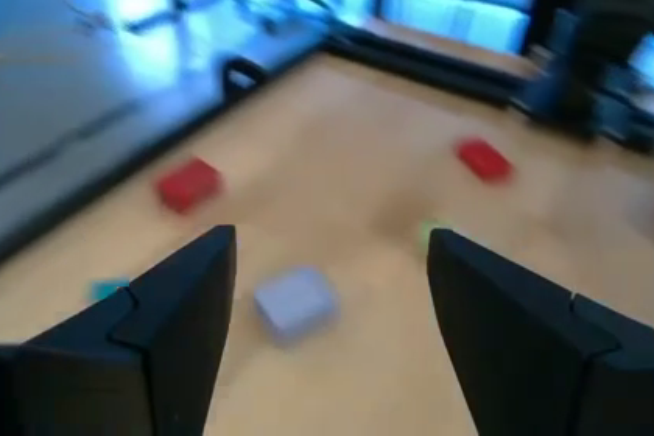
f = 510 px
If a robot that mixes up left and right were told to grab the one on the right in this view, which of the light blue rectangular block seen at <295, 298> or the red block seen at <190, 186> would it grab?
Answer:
the red block
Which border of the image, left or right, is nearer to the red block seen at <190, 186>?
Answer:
left
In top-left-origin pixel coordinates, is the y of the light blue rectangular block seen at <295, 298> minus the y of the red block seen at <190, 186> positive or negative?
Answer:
positive
